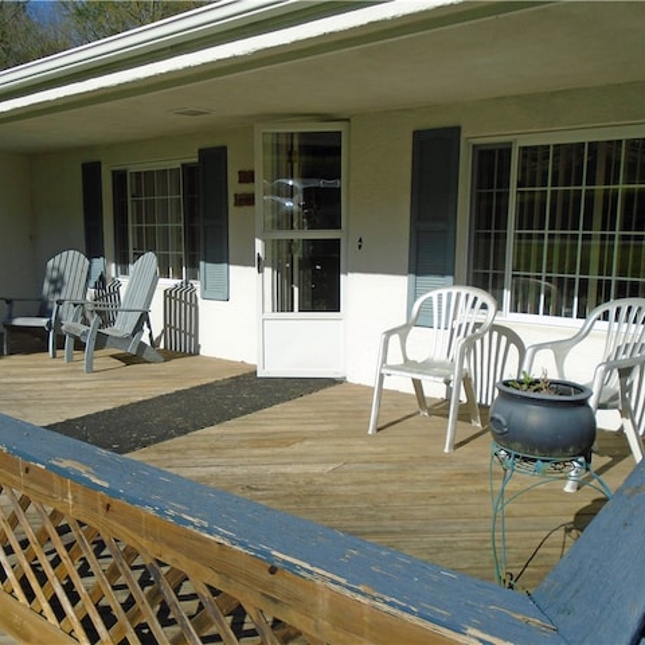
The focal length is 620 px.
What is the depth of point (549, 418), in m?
2.059
